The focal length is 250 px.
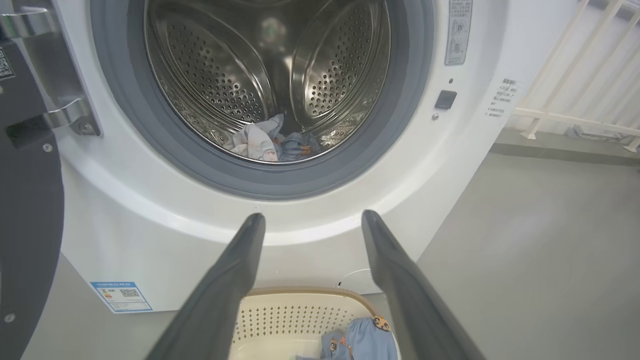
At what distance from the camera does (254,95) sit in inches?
23.35

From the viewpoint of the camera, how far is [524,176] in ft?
4.053

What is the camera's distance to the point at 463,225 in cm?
86.4

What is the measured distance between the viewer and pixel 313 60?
56.2 cm

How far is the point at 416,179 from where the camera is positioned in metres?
0.364

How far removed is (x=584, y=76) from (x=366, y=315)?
1.796m

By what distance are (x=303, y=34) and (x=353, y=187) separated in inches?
15.03

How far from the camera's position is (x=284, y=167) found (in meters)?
0.379

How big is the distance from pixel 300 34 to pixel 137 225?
0.483m

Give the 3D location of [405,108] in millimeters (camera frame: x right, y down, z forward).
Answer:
(102, -103, 298)

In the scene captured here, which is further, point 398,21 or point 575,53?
point 575,53

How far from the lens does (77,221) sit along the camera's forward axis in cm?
29.6

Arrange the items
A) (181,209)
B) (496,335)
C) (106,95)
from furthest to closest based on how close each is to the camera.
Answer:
(496,335)
(181,209)
(106,95)

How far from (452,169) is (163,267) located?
1.540 feet

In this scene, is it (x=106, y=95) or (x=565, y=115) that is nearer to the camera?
(x=106, y=95)

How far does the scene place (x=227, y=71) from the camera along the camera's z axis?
55.6 cm

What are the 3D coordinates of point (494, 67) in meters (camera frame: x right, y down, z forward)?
(0.195, -0.141, 0.267)

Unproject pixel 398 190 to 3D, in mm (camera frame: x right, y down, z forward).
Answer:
(119, -3, 377)

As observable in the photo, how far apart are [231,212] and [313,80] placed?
403 mm

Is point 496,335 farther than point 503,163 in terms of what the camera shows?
No

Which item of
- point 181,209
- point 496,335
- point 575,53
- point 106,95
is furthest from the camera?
point 575,53

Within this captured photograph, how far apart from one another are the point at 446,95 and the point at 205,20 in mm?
500

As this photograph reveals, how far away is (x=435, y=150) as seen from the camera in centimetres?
34.5
